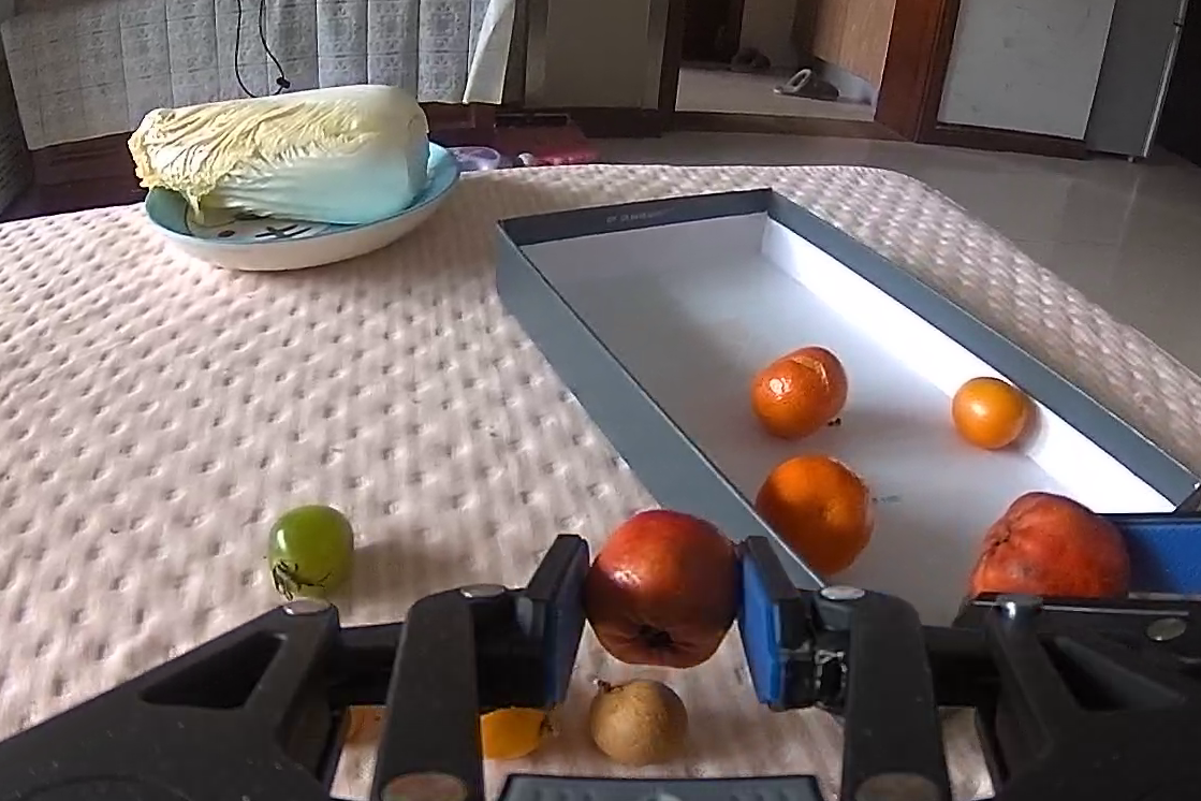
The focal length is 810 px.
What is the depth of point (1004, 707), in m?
0.08
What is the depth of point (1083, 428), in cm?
30.9
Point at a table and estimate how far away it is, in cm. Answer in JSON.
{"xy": [75, 392], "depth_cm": 30.2}
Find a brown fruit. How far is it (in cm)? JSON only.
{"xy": [636, 721], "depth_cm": 19.1}
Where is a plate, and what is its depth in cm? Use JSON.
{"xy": [302, 244], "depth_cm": 38.2}
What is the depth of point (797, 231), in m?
0.45
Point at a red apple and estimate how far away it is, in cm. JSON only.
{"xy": [663, 600], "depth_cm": 13.7}
